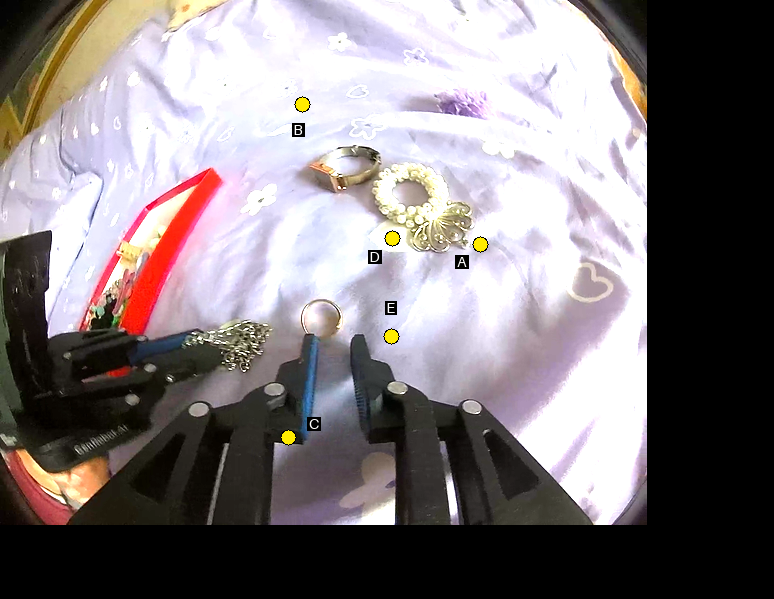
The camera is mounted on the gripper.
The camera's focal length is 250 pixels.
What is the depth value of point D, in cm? approx. 15.7 cm
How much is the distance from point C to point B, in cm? approx. 42.1 cm
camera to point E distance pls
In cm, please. approx. 11.9 cm
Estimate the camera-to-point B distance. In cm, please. approx. 32.8 cm
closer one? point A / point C point C
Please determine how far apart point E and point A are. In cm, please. approx. 7.9 cm
